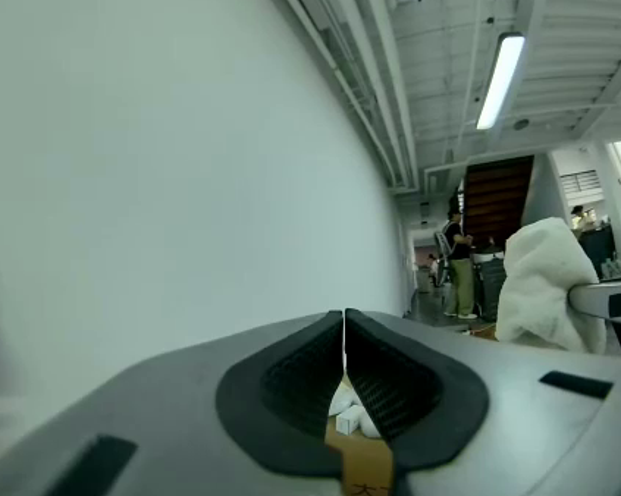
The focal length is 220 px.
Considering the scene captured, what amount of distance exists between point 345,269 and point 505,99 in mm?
2327

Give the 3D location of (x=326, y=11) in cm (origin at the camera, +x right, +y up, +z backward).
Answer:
(5.7, 131.0, -80.1)

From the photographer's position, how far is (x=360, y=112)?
157.6 centimetres

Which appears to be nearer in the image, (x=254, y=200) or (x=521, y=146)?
(x=254, y=200)

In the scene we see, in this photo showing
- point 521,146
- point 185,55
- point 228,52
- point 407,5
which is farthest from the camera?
point 521,146

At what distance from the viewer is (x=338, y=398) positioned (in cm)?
75.8

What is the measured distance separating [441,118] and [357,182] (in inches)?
59.28

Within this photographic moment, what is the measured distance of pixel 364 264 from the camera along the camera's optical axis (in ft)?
5.460

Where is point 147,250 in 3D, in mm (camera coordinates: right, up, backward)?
(-308, -16, -381)

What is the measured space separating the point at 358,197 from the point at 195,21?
149.5 cm

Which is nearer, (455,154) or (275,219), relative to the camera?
(275,219)

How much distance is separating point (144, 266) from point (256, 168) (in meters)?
0.430

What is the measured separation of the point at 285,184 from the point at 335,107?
3.213ft

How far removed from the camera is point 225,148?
21.54 inches

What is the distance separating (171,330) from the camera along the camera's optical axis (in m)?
0.417

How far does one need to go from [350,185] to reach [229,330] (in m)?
1.258

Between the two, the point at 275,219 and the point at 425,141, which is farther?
the point at 425,141

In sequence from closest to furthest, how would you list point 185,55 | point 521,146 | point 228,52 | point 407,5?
point 185,55 → point 228,52 → point 407,5 → point 521,146

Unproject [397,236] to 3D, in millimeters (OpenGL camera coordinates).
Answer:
(1325, 140, -3259)

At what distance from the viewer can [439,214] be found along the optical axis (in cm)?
402.3

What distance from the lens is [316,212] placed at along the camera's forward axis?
102.6 cm

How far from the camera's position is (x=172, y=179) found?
42.0 cm

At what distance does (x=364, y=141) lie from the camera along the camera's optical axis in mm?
2071
